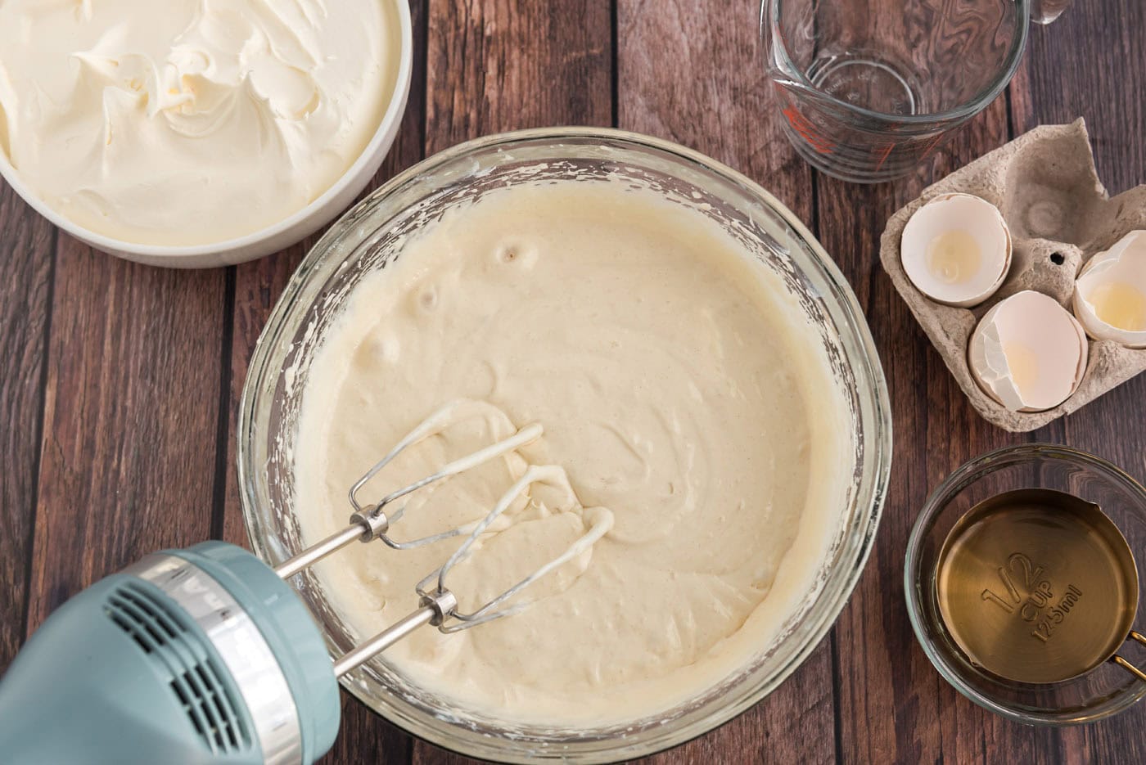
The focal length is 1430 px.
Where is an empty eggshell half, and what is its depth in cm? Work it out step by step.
Location: (1028, 353)
Edge pixels: (1011, 295), (1046, 407)
Span in the image = sqrt((1046 - 1011)^2 + (407 - 295)^2) = 117 px
True span: about 4.4 cm
Distance = focal length * true span / span in the image = 1430 * 4.4 / 117 = 53.8 cm
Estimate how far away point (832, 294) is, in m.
0.510
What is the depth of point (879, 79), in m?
0.579
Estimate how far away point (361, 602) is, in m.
0.520
